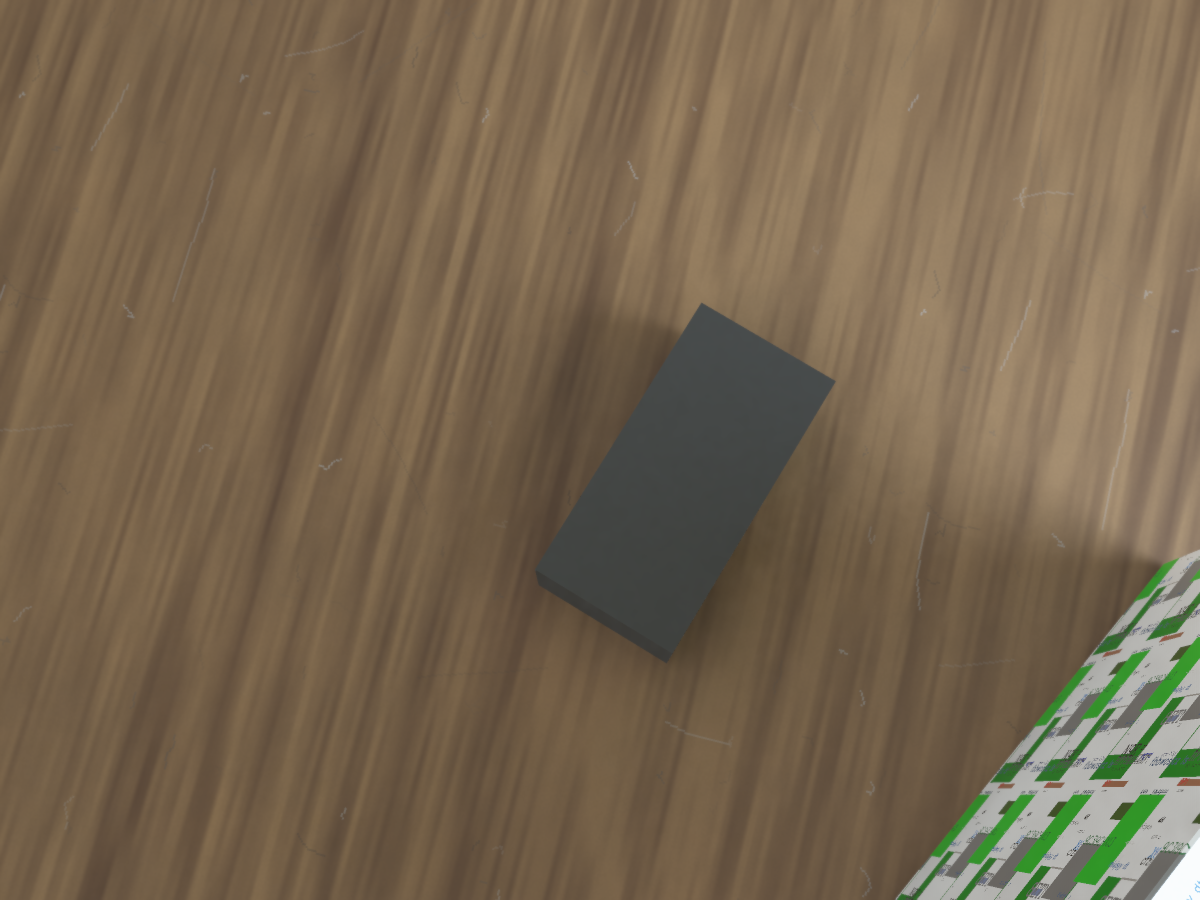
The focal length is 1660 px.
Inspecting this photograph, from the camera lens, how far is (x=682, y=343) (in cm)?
52.1

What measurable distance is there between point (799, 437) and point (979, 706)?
0.108 m

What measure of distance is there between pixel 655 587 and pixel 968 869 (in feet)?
0.399

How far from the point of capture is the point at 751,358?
52.0 centimetres

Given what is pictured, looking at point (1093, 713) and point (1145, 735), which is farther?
point (1093, 713)

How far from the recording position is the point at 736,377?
51.8cm

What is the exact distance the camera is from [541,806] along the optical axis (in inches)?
20.83

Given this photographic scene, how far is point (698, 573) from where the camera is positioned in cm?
50.6

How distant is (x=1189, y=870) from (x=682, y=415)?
0.233m

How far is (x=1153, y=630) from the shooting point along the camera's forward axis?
48.6 centimetres

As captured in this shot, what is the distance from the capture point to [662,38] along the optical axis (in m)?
0.583

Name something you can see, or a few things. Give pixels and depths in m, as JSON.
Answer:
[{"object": "block", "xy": [683, 482], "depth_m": 0.512}]

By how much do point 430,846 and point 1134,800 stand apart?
0.772 ft

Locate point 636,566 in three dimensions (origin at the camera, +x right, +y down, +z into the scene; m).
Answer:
(0.011, 0.036, 0.506)

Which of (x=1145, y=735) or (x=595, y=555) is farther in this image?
(x=595, y=555)

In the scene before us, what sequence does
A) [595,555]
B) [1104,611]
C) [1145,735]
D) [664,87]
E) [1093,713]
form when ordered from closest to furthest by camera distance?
[1145,735] < [1093,713] < [595,555] < [1104,611] < [664,87]

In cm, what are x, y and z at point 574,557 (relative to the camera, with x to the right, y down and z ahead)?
(-0.8, 3.3, 50.7)

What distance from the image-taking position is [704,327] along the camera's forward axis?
0.522 metres
